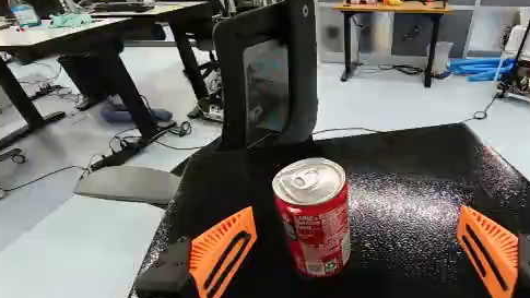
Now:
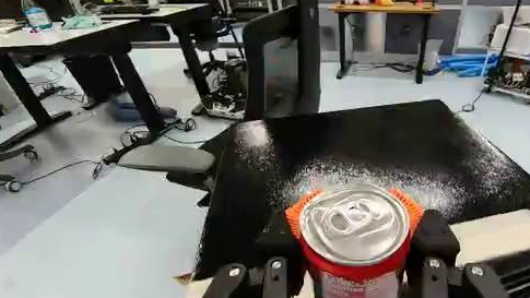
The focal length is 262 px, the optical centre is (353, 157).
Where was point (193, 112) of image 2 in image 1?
[190, 115]
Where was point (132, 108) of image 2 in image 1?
[126, 111]
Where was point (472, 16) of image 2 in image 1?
[485, 17]
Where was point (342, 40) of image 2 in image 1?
[347, 41]
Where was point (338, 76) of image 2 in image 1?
[342, 79]
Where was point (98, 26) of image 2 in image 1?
[87, 25]
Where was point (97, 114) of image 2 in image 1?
[91, 115]
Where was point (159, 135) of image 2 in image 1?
[150, 141]
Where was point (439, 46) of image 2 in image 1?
[450, 48]
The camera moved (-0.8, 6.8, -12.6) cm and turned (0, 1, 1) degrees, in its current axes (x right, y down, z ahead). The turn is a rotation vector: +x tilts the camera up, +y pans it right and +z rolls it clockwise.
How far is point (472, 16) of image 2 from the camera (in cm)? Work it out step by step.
Same point in image 1: (485, 17)
Lens distortion: small
Without the rotation = (485, 17) rotated by (0, -1, -1) degrees = (477, 16)
Disparity in x = 477 - 472 = 5 px, too small to triangulate
Estimated depth ~ 283.3 cm
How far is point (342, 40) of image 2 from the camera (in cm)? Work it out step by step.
Same point in image 1: (347, 41)
Lens distortion: small
Without the rotation = (347, 41) rotated by (0, -1, -1) degrees = (340, 41)
Disparity in x = 340 - 342 = -2 px, too small to triangulate
Estimated depth ~ 287.6 cm
